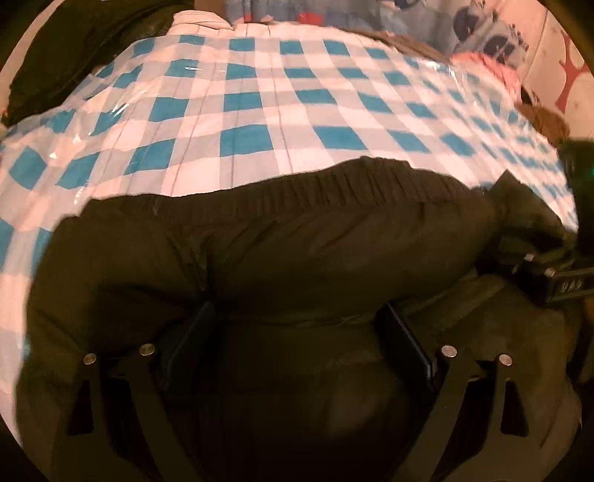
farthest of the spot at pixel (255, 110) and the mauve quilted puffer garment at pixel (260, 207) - No mauve quilted puffer garment visible
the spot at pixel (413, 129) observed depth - 0.33 metres
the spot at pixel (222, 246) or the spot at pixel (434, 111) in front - The spot at pixel (222, 246)
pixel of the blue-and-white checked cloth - (259, 104)
